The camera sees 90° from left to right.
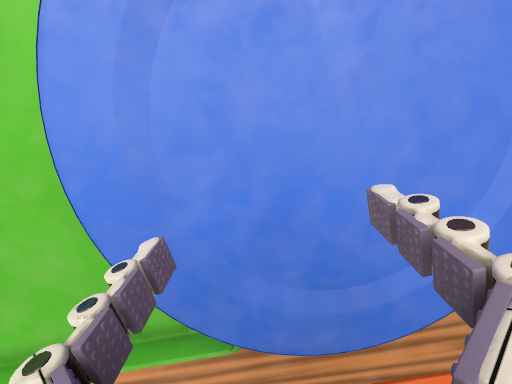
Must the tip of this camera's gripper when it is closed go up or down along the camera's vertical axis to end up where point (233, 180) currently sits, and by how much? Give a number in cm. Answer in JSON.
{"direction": "up", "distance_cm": 3.3}

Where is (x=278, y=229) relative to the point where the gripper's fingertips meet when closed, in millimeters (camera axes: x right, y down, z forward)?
(19, 19, 129)

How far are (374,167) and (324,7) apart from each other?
0.157 meters

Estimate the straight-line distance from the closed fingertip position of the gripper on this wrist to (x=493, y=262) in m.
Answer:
0.098

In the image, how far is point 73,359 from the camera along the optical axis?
87mm

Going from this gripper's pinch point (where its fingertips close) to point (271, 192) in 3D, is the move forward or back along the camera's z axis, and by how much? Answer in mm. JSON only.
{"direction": "forward", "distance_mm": 117}

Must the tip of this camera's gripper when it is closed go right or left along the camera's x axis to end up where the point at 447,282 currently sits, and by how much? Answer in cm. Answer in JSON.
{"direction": "right", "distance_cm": 5.7}

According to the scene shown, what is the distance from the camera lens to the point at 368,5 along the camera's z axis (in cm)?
22.9

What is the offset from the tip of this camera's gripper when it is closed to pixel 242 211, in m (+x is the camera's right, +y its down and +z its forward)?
(-0.019, -0.001, 0.119)

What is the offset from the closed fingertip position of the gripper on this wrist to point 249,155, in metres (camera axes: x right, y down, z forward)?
(-0.012, -0.057, 0.105)

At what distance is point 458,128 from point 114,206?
1.164 ft

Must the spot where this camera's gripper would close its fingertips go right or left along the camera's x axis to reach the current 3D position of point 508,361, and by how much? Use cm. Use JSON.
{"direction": "right", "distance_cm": 4.5}

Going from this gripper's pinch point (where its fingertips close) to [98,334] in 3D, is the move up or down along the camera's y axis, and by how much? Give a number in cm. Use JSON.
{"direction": "down", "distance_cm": 2.9}

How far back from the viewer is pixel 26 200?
1.027ft

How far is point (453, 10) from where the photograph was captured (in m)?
0.238

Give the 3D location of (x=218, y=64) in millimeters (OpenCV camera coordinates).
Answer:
(-33, -113, 228)

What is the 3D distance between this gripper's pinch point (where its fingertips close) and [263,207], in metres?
0.121

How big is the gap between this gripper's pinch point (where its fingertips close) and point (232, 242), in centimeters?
13.5

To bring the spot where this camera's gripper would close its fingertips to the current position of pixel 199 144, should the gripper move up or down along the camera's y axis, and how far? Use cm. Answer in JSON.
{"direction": "up", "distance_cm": 6.7}

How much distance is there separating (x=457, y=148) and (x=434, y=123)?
4.1 centimetres
